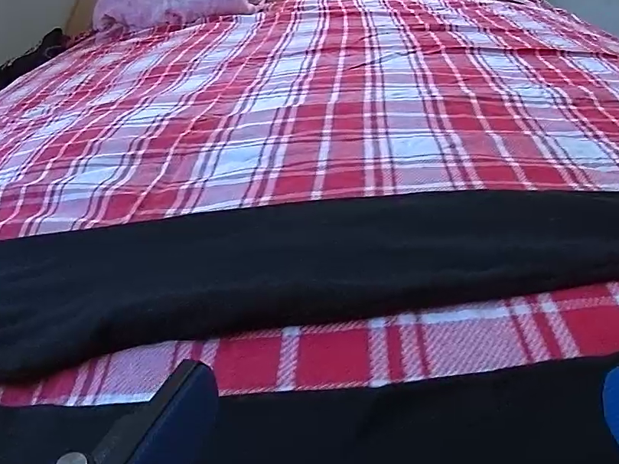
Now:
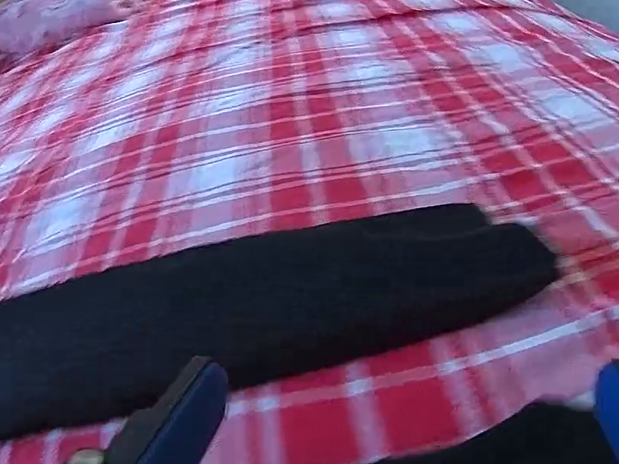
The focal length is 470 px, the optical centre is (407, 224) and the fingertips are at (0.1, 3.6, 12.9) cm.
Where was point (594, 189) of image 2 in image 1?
out of view
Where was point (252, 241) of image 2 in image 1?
[474, 196]
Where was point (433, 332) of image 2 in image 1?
out of view
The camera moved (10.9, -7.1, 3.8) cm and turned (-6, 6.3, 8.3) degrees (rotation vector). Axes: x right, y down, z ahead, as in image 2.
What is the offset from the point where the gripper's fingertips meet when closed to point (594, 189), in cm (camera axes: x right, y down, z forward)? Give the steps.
In image 1: out of view, so can't triangulate
Depth ≈ 32.3 cm
Right of the camera ≈ 13.6 cm
Down from the camera ≈ -2.6 cm
From the fingertips = (right, down, depth) - fingertips = (13.6, -2.6, 32.3) - (0.1, 3.6, 12.9) = (13.5, -6.2, 19.4) cm
Would the fingertips close on that exact spot? no
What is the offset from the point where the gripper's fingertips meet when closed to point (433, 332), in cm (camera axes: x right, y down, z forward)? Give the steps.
In image 1: out of view, so can't triangulate
Depth ≈ 22.2 cm
Right of the camera = (x - centre x) × depth / focal length = (433 - 407) × 22.2 / 470 = 1.2 cm
Down from the camera = (y - centre y) × depth / focal length = (332 - 224) × 22.2 / 470 = 5.1 cm
From the fingertips = (right, down, depth) - fingertips = (1.2, 5.1, 22.2) - (0.1, 3.6, 12.9) = (1.1, 1.5, 9.3) cm
Would the fingertips close on that exact spot? no
